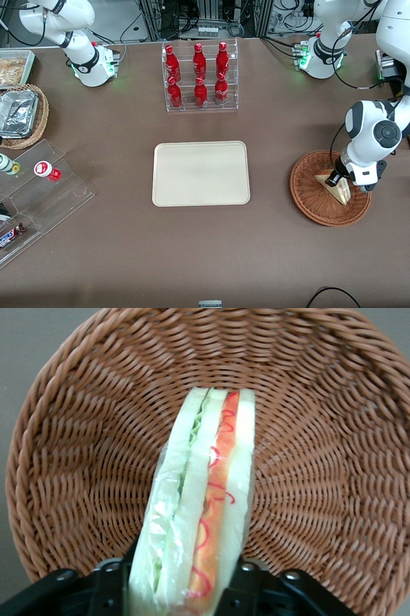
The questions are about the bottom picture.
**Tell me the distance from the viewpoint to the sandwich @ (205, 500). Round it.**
13 cm.

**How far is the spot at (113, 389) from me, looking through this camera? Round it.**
19 cm.

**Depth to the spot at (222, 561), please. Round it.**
11 cm.

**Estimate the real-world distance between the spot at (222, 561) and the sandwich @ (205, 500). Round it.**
3 cm.

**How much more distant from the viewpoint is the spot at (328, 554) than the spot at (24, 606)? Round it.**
13 cm.

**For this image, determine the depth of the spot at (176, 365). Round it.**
19 cm.

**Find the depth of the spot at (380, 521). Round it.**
19 cm.

